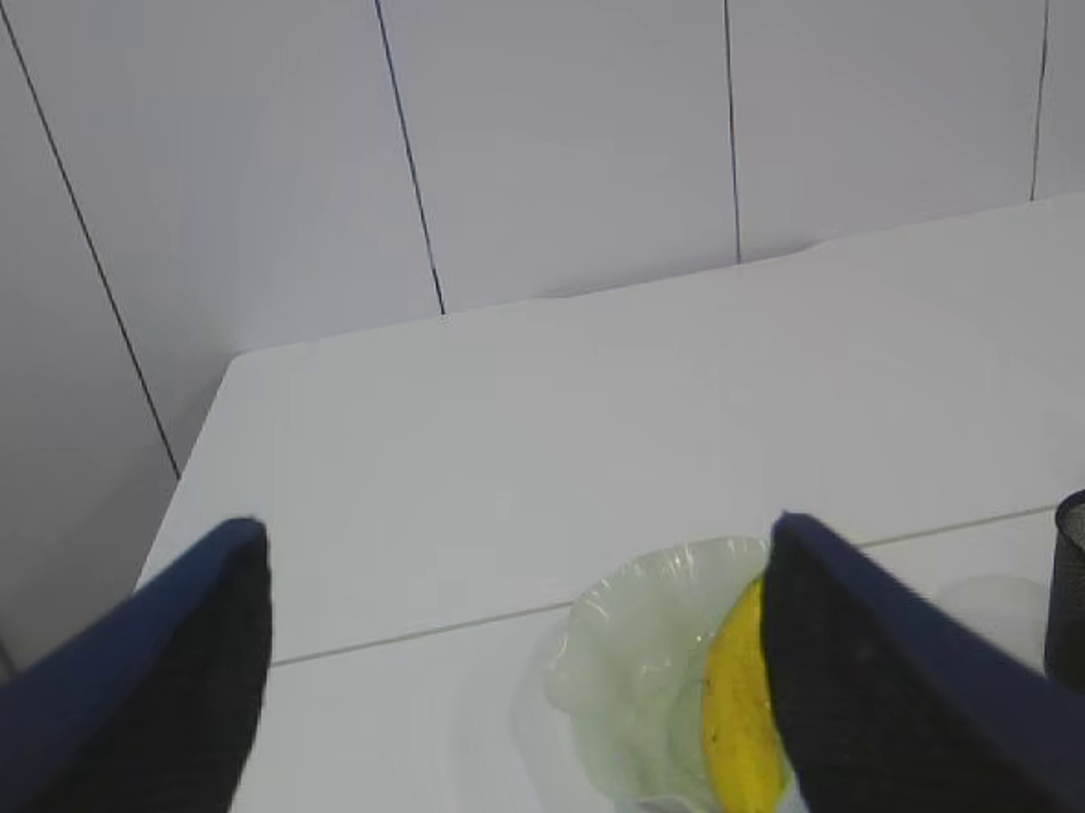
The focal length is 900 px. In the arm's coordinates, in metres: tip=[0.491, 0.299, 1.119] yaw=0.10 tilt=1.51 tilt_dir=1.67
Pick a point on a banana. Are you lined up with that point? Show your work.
Banana: pixel (740, 738)
Going straight down, the gripper lands: below the image
Offset right in the image: about 0.085 m
Offset up in the image: about 0.244 m
Image right, in the arm's axes = (cos(yaw), sin(yaw)) = (cos(0.10), sin(0.10)) = (0.995, 0.100)
Image up, in the arm's axes = (-sin(yaw), cos(yaw)) = (-0.100, 0.995)
Move = offset right * image right + offset up * image up = 0.085 * (0.995, 0.100) + 0.244 * (-0.100, 0.995) = (0.060, 0.251) m
Goal = tip + move = (0.491, 0.299) + (0.060, 0.251) = (0.551, 0.550) m
Distance to move = sqrt(0.060^2 + 0.251^2) = 0.258 m
Lined up (within 0.02 m)? 0.258 >= 0.02, so no
